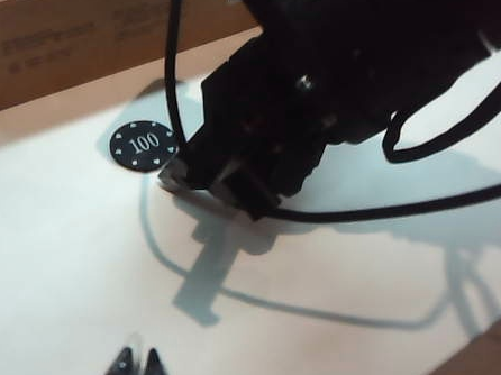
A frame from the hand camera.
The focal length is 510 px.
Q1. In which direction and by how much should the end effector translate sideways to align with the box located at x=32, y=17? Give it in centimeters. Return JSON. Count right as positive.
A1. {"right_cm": -7.8}

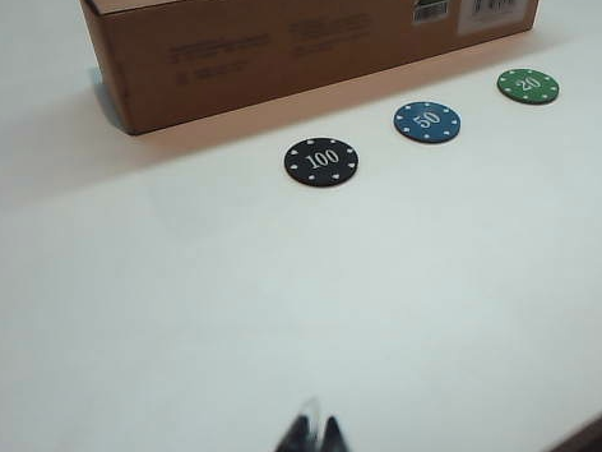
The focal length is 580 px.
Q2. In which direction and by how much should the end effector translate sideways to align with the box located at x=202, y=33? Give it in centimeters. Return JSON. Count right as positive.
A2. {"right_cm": -8.0}

